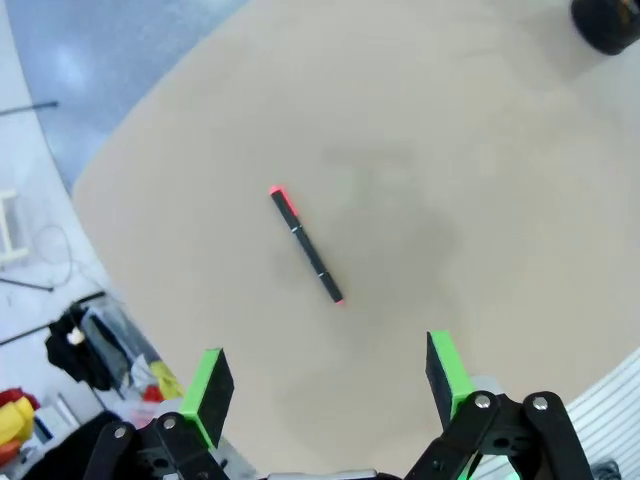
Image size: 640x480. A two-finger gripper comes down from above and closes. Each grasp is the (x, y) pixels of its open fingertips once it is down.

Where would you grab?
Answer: [[295, 257], [330, 244]]

